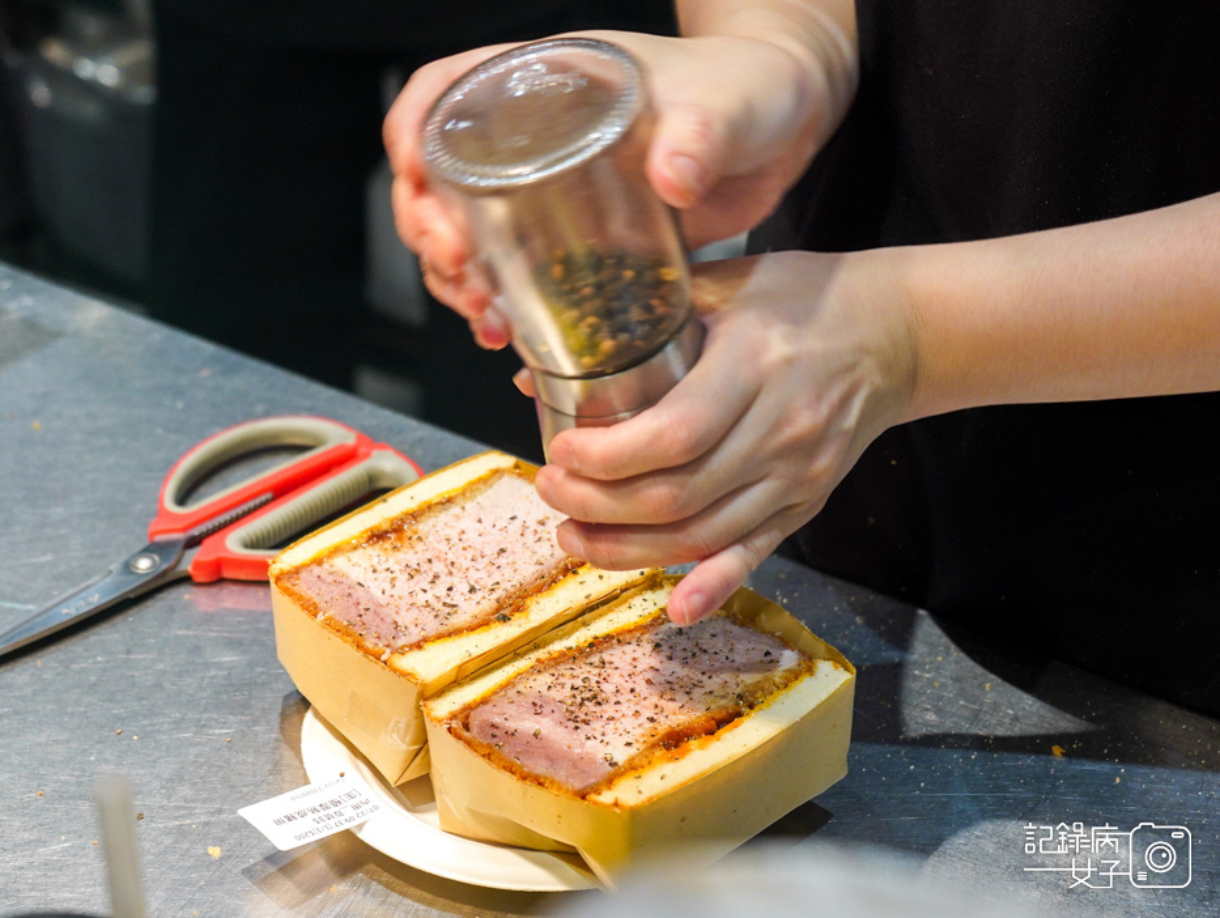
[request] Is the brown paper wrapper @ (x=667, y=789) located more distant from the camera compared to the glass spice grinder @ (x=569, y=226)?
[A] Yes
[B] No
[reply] A
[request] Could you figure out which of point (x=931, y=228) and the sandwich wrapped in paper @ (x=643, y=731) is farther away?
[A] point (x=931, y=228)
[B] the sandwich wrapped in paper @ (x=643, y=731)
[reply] A
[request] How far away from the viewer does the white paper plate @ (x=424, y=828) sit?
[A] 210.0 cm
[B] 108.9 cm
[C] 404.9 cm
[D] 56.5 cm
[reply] D
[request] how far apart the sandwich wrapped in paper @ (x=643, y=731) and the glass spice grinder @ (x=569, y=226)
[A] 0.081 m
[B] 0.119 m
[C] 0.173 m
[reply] C
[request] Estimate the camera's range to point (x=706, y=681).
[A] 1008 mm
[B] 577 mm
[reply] B
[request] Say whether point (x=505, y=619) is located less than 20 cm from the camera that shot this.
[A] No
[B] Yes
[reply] A
